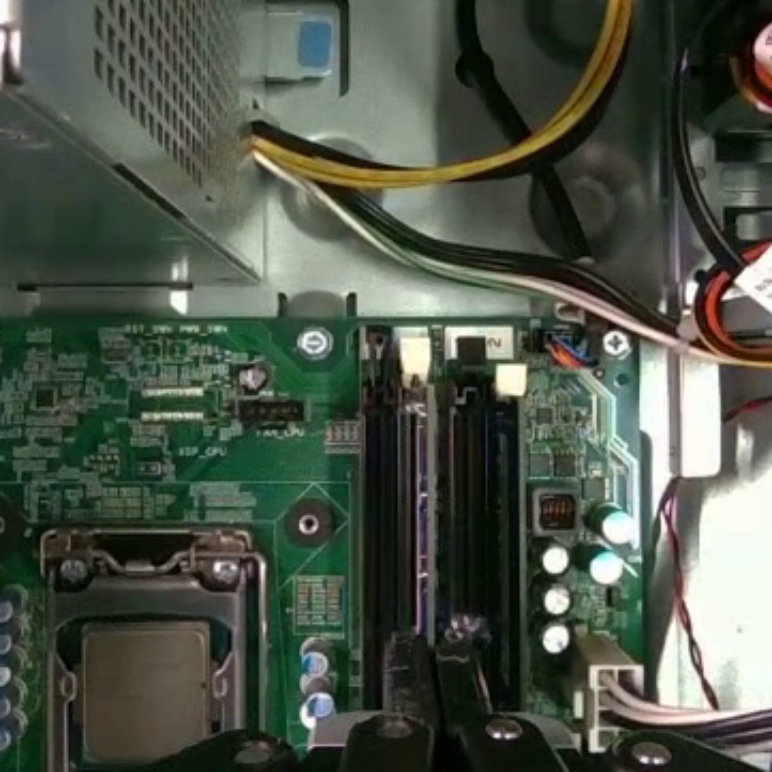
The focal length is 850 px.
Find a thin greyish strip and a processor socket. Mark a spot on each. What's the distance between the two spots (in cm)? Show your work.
Thin greyish strip: at (424, 490), depth ≈ 19.9 cm
Processor socket: at (150, 691), depth ≈ 19.5 cm
Difference across the image ≈ 7.9 cm
Depth difference = 19.9 - 19.5 = 0.4 cm
Total distance = √(difference across the image² + depth difference²) = √(7.9² + 0.4²) = 7.9 cm
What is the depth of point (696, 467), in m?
0.210
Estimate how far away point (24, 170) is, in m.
0.090
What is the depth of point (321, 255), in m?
0.216
